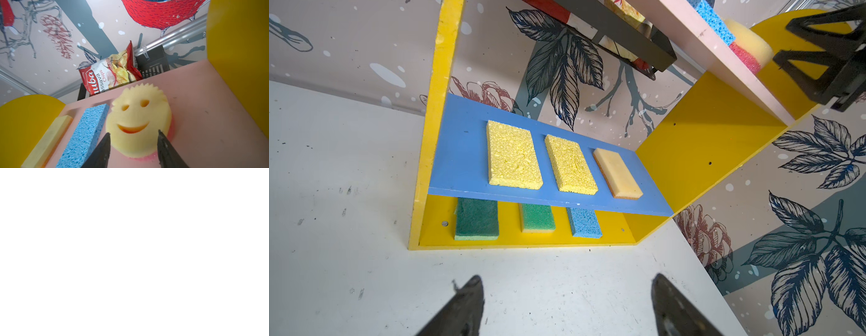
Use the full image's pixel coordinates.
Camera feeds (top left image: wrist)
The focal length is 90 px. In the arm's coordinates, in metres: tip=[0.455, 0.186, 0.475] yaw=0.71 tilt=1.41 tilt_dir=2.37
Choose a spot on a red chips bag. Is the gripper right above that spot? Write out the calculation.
Red chips bag: at (102, 78)
Where the gripper would land: (143, 145)
Offset right in the picture ≈ -0.155 m
Offset up in the picture ≈ 0.243 m
Picture right, in the arm's axes = (cos(yaw), sin(yaw)) = (cos(0.71), sin(0.71)) = (0.758, 0.652)
Picture up, in the arm's axes = (-sin(yaw), cos(yaw)) = (-0.652, 0.758)
Move = offset right × picture right + offset up × picture up = -0.155 × (0.758, 0.652) + 0.243 × (-0.652, 0.758) = (-0.276, 0.083) m
Goal = tip + move = (0.455, 0.186) + (-0.276, 0.083) = (0.179, 0.269) m
Length of the move = √((-0.276)² + 0.083²) = 0.288 m
Lined up (within 0.02 m)? 0.288 ≥ 0.02, so no
